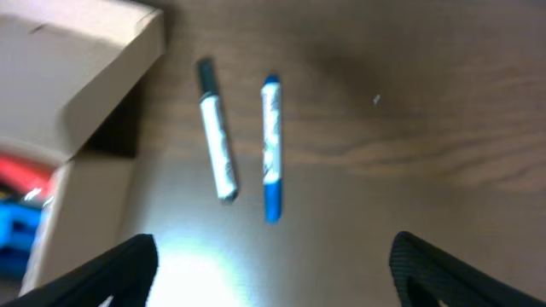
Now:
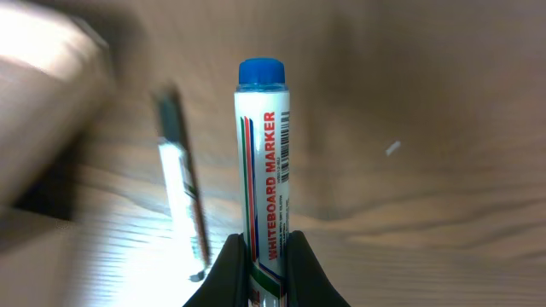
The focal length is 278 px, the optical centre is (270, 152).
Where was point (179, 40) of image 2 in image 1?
[214, 23]
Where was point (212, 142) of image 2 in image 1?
[239, 97]
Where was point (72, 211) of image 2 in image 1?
[134, 150]
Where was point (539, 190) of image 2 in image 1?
[491, 131]
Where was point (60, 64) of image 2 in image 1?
[133, 38]
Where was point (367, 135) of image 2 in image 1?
[356, 90]
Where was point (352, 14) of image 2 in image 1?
[342, 1]
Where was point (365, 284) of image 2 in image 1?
[359, 206]
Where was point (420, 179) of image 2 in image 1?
[398, 123]
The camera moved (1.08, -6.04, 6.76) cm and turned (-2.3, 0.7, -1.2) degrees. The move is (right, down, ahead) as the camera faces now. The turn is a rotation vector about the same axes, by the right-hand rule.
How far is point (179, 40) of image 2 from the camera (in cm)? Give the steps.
Match in image 1: (214, 23)
Lens distortion: small
With the camera's turn undone = (214, 23) rotated by (2.3, -0.7, 1.2) degrees = (212, 8)
Disparity in x = 212 − 179 = 33 px
Pixels from centre = 212 − 270 = -58 px
Depth = (focal length × move right − pixels from centre × move ahead) ÷ disparity = (278 × 1.08 − (-58) × 6.76) ÷ 33 = (300.24 − (-392.08)) ÷ 33 = 692.32 ÷ 33 = 21.0 cm
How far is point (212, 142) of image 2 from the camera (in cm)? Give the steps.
Match in image 1: (239, 97)
Lens distortion: small
With the camera's turn undone = (239, 97) rotated by (2.3, -0.7, 1.2) degrees = (237, 85)
Disparity in y = 85 − 142 = -57 px
Pixels from centre = 85 − 152 = -67 px
Depth = (focal length × move down − pixels from centre × move ahead) ÷ disparity = (278 × (-6.04) − (-67) × 6.76) ÷ (-57) = (-1679.12 − (-452.92)) ÷ (-57) = -1226.2 ÷ (-57) = 21.5 cm
